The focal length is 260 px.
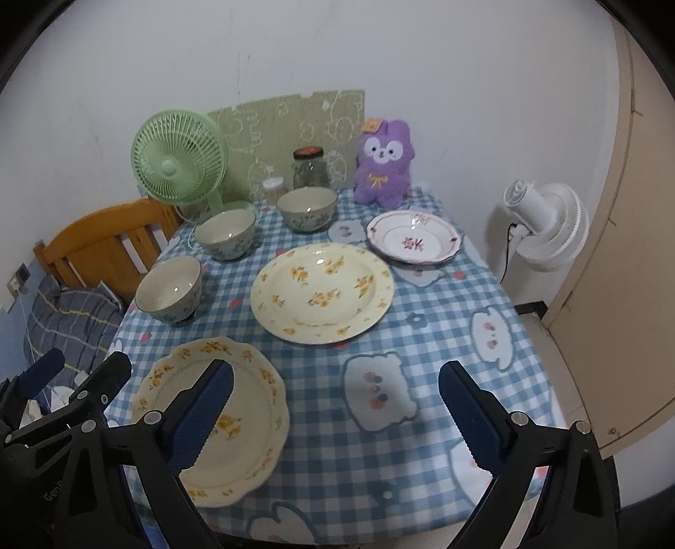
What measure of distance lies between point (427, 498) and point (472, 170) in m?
0.792

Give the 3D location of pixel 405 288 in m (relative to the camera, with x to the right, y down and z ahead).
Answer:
(0.109, -0.003, 0.397)

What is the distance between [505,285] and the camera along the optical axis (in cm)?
101.6

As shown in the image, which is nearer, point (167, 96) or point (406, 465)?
point (406, 465)

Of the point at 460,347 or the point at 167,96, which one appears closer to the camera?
the point at 460,347

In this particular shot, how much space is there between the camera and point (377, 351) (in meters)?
0.324

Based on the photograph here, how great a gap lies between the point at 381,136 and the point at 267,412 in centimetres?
59.2

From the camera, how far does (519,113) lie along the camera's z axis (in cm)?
49.0

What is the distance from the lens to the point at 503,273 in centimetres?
70.5

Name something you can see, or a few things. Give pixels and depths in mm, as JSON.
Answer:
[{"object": "white floor fan", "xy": [546, 228], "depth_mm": 541}, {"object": "blue checked tablecloth", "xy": [443, 295], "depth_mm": 382}, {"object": "red flower", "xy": [414, 242], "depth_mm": 478}, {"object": "deeper yellow-flower plate", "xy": [322, 292], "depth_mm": 400}, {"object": "scalloped yellow-flower plate", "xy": [249, 422], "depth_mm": 256}]

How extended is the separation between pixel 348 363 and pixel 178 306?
0.248m

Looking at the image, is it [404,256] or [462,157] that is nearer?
[404,256]

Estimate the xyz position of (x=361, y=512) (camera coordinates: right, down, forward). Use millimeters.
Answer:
(25, 219, 186)

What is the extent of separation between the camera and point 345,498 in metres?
0.198

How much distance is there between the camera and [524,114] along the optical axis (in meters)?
0.489

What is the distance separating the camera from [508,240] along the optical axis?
2.081ft

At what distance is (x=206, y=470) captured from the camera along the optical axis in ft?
0.683

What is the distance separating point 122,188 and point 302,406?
0.832m
